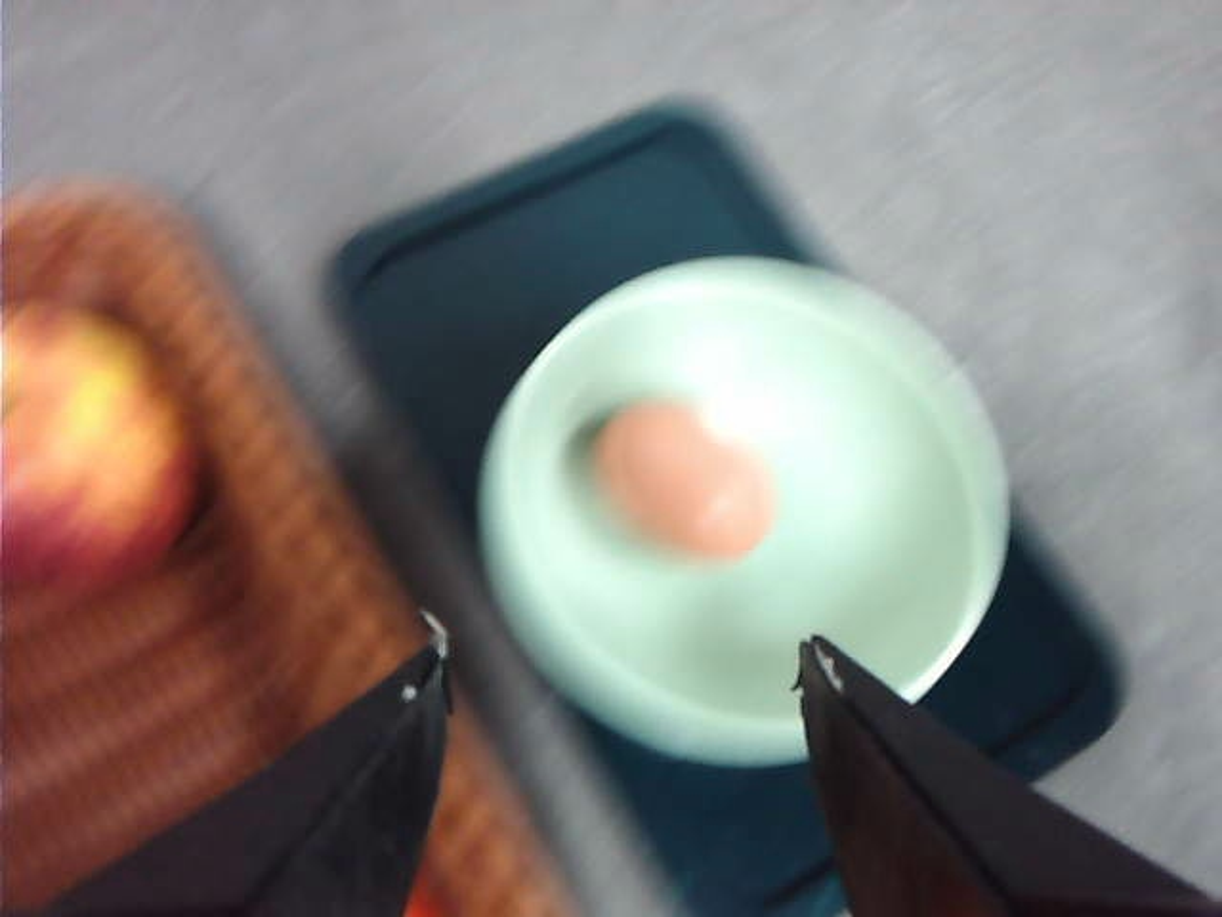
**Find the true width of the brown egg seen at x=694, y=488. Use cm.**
4.1 cm

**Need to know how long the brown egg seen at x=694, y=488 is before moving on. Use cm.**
6.3 cm

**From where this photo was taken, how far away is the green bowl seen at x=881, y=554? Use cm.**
26.9 cm

